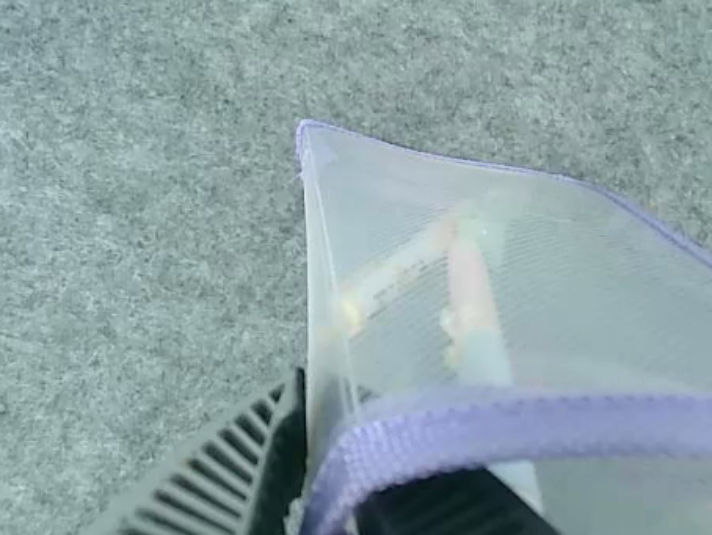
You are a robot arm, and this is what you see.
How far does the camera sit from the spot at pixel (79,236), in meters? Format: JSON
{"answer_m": 0.268}

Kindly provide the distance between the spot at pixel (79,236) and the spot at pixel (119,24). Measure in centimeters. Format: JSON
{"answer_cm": 8.8}

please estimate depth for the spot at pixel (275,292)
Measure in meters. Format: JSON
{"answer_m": 0.275}

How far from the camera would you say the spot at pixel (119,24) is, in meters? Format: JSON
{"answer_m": 0.286}

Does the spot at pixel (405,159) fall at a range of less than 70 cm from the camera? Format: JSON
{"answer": true}

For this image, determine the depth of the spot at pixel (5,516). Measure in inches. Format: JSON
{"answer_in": 9.7}

